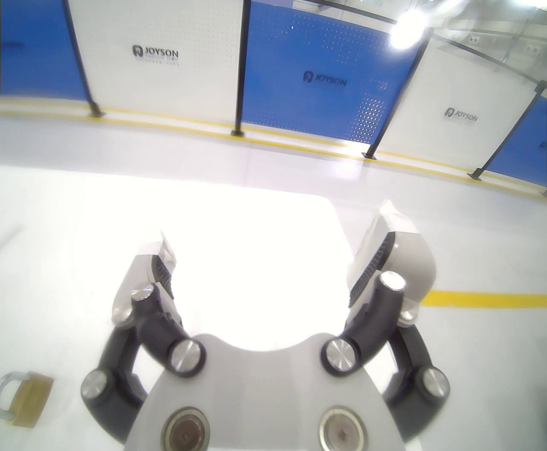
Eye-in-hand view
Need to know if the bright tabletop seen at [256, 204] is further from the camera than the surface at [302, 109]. Nope.
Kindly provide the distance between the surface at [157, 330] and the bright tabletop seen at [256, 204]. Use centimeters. About 36 centimetres apart.
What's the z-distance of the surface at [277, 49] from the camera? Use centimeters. I'd say 166 centimetres.
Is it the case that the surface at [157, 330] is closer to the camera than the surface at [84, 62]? Yep.
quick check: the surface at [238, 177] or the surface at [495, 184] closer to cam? That would be the surface at [238, 177].
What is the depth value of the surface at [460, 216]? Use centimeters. Somewhere near 176 centimetres.
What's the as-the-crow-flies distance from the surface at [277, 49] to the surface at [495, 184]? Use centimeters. Straight line: 298 centimetres.
